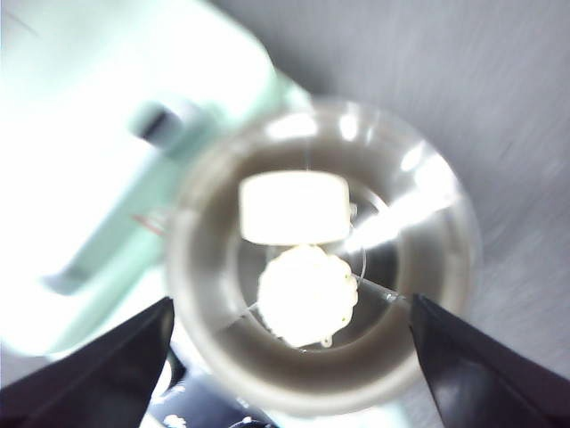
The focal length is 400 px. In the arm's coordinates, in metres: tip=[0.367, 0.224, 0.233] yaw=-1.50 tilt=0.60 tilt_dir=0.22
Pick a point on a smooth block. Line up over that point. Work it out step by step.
Smooth block: at (294, 207)
Where the gripper would land: (309, 306)
Gap right in the image ≈ -0.008 m
Gap up in the image ≈ 0.052 m
Image right, in the arm's axes = (cos(yaw), sin(yaw)) = (cos(-1.50), sin(-1.50)) = (0.071, -0.997)
Image up, in the arm's axes = (-sin(yaw), cos(yaw)) = (0.997, 0.071)
Move = gap right × image right + gap up × image up = -0.008 × (0.071, -0.997) + 0.052 × (0.997, 0.071) = (0.051, 0.012) m
New position = tip + move = (0.367, 0.224) + (0.051, 0.012) = (0.418, 0.236) m
Length of the move = √(0.051² + 0.012²) = 0.052 m
Lined up to begin with (within 0.02 m)? 0.052 ≥ 0.02, so no
